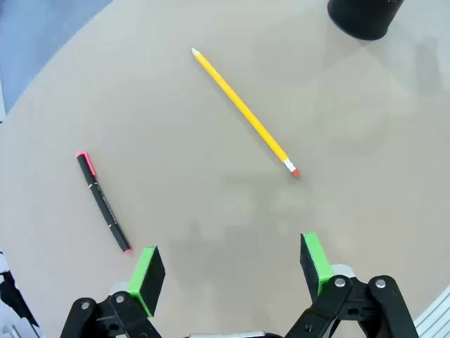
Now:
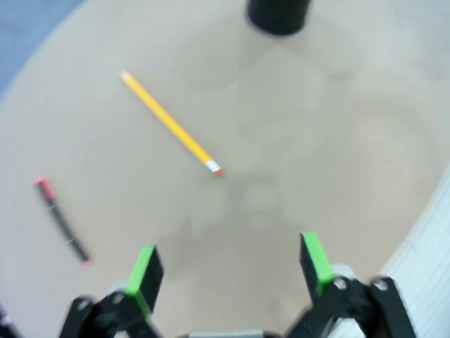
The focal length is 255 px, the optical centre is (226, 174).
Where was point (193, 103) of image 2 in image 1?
[271, 94]
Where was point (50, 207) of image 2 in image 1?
[91, 185]
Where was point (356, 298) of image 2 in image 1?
on the gripper
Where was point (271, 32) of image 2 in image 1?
[353, 34]
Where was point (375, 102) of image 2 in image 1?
[447, 122]
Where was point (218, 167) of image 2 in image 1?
[293, 167]
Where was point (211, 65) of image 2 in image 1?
[293, 58]
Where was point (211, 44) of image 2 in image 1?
[294, 36]
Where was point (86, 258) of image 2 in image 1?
[128, 247]
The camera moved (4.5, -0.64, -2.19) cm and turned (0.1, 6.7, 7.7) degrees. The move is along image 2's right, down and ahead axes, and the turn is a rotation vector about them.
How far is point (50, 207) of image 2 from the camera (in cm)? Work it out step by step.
Match in image 1: (91, 185)
Lens distortion: too large to triangulate
Depth ≈ 27.8 cm
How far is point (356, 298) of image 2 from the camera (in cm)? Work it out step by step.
Match in image 1: it moves with the camera, so can't triangulate
Depth ≈ 8.5 cm
